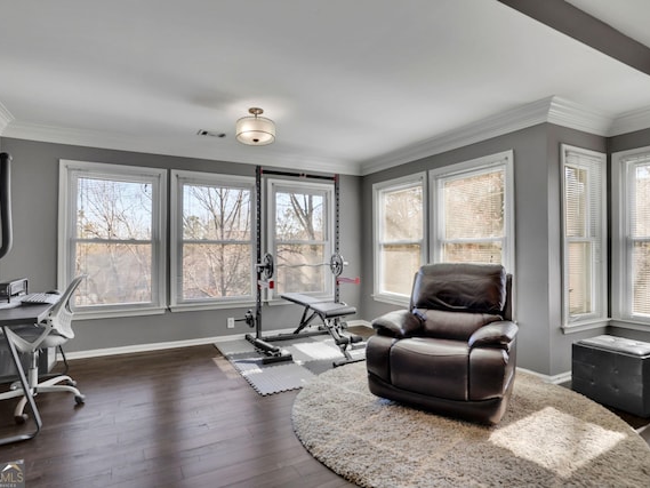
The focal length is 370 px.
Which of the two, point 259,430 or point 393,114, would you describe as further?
point 393,114

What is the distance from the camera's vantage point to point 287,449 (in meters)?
2.20

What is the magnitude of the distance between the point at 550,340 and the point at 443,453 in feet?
6.21

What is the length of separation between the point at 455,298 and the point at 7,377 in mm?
3948

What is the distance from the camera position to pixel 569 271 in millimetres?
3551

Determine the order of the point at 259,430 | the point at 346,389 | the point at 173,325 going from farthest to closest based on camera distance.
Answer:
the point at 173,325, the point at 346,389, the point at 259,430

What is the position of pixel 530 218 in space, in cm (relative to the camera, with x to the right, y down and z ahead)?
(191, -23, 352)

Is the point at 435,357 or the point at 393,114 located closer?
the point at 435,357

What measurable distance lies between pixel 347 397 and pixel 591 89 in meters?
3.14

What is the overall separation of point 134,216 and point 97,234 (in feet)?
1.38

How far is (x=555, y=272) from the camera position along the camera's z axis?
3430 millimetres

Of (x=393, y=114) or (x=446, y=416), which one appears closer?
(x=446, y=416)

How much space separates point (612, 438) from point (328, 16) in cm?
299

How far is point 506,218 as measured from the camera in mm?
3730

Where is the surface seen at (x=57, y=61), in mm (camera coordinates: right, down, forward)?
(-1822, -1245, 2518)

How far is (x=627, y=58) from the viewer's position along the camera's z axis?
254cm

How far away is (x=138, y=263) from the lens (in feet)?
14.1

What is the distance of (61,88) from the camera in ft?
9.67

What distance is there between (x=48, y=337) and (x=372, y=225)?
161 inches

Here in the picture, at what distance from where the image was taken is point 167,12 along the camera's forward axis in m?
2.02

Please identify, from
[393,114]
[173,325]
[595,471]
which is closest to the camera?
[595,471]

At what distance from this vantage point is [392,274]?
209 inches

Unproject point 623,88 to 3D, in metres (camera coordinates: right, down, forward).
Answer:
(2.38, -1.24, 3.05)
